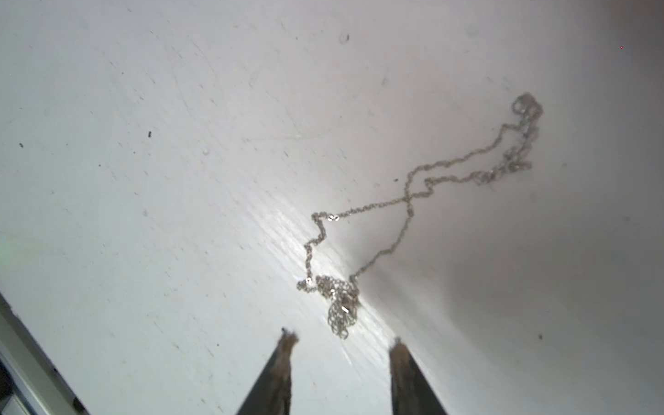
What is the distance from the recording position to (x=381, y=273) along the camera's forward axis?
0.417ft

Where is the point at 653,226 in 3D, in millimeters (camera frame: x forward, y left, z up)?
(99, -104, -5)

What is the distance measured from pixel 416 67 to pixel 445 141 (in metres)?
0.027

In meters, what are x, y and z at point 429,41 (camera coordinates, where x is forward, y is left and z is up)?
(0.107, -0.035, 0.056)

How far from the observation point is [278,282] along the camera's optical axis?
14.1 centimetres

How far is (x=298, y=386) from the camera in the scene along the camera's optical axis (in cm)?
14.7

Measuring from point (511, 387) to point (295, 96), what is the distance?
134 millimetres

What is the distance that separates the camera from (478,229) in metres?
0.114

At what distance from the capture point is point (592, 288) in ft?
0.352

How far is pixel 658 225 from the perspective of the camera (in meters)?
0.099

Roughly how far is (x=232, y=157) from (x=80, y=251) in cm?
10.9

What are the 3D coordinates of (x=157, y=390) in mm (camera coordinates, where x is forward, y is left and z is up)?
(173, 94, -91)

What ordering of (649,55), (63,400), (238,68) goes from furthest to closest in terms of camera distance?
(63,400) > (238,68) > (649,55)

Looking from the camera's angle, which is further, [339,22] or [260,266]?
[260,266]

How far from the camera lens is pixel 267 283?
0.143 meters

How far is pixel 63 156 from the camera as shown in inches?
6.47

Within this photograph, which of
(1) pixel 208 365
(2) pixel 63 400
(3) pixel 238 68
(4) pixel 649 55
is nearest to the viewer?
(4) pixel 649 55

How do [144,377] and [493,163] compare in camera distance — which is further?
[144,377]

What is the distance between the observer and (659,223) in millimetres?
99

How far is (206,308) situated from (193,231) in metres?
0.036

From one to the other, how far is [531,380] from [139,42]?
0.211 meters

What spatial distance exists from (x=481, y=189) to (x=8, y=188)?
25.2cm

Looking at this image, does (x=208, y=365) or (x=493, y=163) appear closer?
(x=493, y=163)
